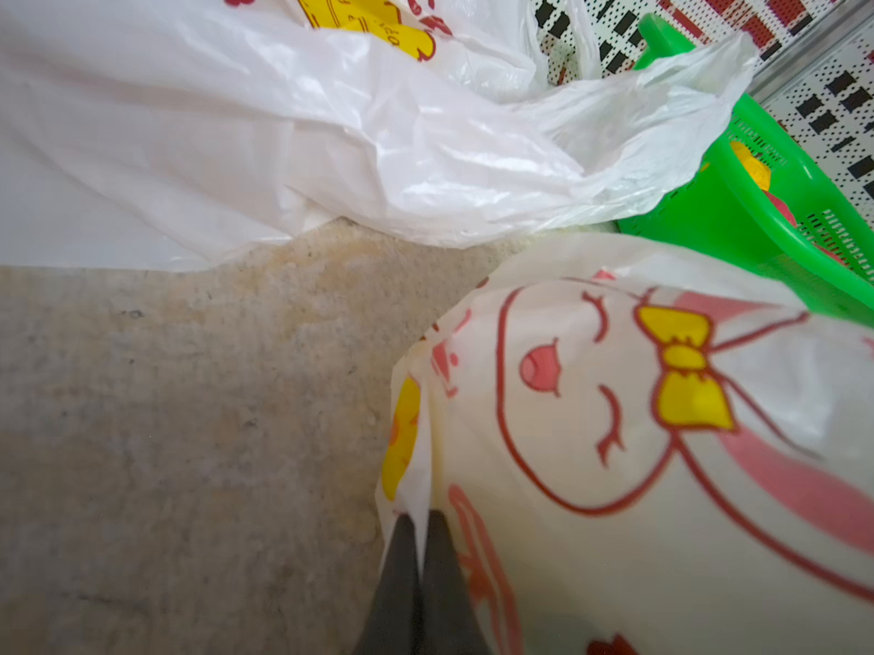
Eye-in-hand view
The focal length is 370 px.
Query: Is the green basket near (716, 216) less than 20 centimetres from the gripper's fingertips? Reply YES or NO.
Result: NO
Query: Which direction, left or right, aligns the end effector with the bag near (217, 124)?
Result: left
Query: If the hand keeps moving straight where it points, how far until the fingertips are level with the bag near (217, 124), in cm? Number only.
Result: 4.5
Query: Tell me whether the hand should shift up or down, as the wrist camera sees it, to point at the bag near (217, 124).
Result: up
